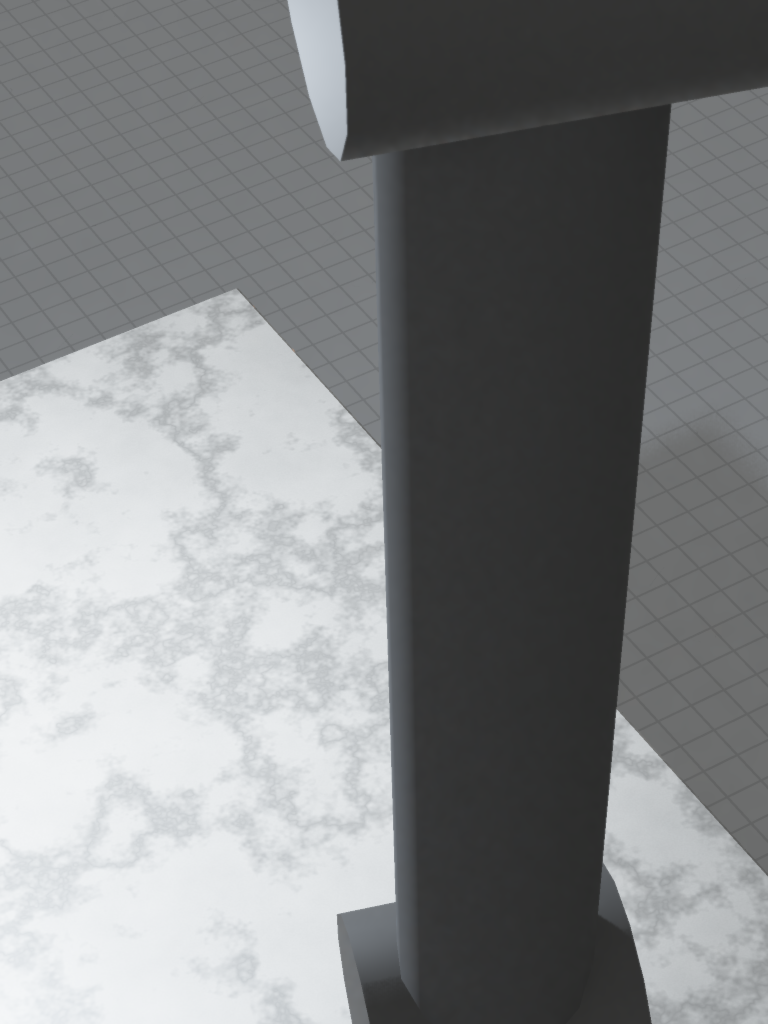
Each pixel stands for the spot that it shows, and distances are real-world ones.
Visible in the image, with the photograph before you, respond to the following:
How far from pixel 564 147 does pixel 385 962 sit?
1.391ft

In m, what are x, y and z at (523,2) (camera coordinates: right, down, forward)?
(0.027, -0.098, 0.537)

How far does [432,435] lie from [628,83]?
5.39 inches

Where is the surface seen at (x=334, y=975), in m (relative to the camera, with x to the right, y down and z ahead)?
(-0.021, 0.196, 1.175)

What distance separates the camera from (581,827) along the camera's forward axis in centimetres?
83.0

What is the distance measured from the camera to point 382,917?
0.958m

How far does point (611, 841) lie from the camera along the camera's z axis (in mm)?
1220

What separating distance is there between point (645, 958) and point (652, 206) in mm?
606

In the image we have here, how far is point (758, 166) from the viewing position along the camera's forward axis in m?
2.963

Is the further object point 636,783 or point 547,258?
point 636,783

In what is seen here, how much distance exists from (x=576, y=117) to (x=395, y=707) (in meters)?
0.263

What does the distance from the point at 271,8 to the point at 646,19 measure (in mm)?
2758

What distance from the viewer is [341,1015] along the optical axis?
1.159 metres

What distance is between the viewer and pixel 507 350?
63.6 cm

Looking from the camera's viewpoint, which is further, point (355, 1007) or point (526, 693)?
point (355, 1007)

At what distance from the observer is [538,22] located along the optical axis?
1.772 feet

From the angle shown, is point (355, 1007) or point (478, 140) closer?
point (478, 140)

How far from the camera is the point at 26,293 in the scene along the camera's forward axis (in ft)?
9.441

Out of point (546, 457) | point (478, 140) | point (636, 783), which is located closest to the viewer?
point (478, 140)

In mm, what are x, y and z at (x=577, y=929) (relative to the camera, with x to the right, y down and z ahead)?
(61, 133, 885)

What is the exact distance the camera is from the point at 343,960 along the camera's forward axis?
995 mm

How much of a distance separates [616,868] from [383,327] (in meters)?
0.590

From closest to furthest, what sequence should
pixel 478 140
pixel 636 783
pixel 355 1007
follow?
pixel 478 140 → pixel 355 1007 → pixel 636 783
